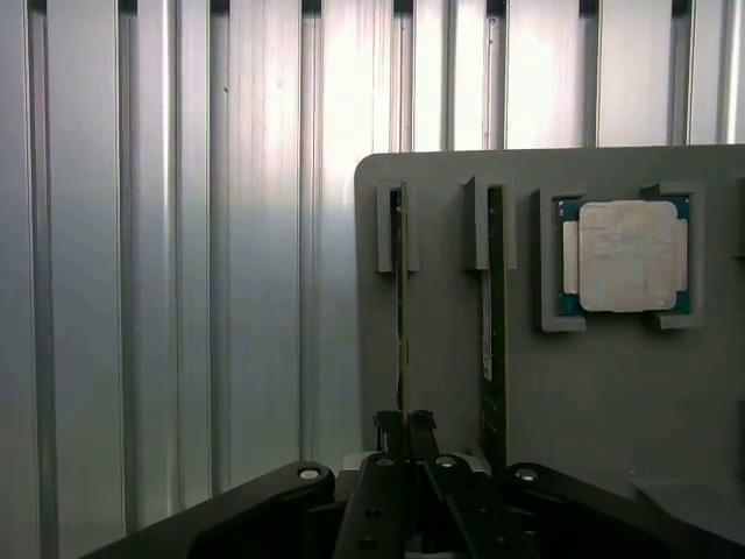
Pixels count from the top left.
the square silver chip aperture needed:
4.0 cm
direct distance the ribbed metal counter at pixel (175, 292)–the grey holder at pixel (582, 396):
18.1 cm
